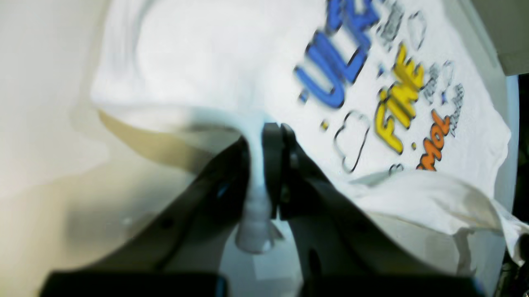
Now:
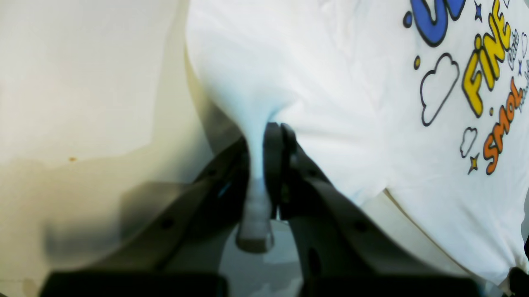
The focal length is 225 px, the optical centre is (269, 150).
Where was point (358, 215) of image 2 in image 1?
on the gripper
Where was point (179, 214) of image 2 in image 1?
on the gripper
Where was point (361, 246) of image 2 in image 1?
on the gripper
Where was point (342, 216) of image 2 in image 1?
on the gripper
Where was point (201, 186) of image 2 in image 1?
on the gripper
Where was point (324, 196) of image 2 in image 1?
on the gripper
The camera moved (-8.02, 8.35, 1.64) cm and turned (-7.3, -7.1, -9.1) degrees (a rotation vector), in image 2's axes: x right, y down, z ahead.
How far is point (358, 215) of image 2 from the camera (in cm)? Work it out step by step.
In image 1: it moves with the camera, so can't triangulate
Depth ≈ 6.8 cm
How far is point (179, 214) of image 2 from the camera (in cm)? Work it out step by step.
In image 1: it moves with the camera, so can't triangulate
Depth ≈ 6.6 cm
